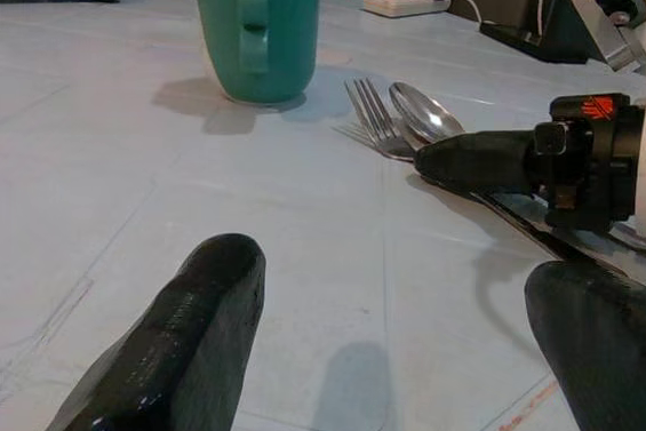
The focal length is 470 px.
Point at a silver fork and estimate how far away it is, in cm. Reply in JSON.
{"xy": [374, 119], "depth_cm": 30.8}
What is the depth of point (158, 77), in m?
0.340
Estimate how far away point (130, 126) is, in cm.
26.9
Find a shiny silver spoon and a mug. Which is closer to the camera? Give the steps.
Shiny silver spoon: pixel (428, 119), depth ≈ 28.8 cm
Mug: pixel (257, 10), depth ≈ 25.2 cm
Depths: 25.2 < 28.8
Closer: mug
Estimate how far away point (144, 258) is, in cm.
17.7
